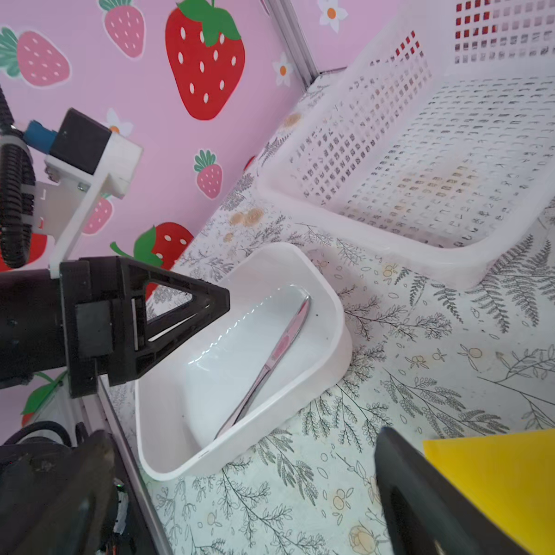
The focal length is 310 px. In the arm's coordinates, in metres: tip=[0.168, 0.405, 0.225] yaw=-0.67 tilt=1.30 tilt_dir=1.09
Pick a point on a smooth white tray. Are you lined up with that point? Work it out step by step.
Smooth white tray: at (188, 396)
Spot straight below the gripper: (401, 530)
Error right in the picture ≈ -0.212 m
Error up in the picture ≈ 0.142 m
Picture right, in the arm's axes = (cos(yaw), sin(yaw)) = (cos(-0.67), sin(-0.67)) = (0.784, -0.621)
Picture up, in the arm's axes = (-sin(yaw), cos(yaw)) = (0.621, 0.784)
Move = error right · picture right + error up · picture up = -0.212 · (0.784, -0.621) + 0.142 · (0.621, 0.784) = (-0.078, 0.243) m
Target = tip + move = (0.168, 0.405) + (-0.078, 0.243) = (0.090, 0.648) m
Length of the move = √((-0.078)² + 0.243²) = 0.255 m
Lined up (within 0.02 m)? 0.255 ≥ 0.02, so no
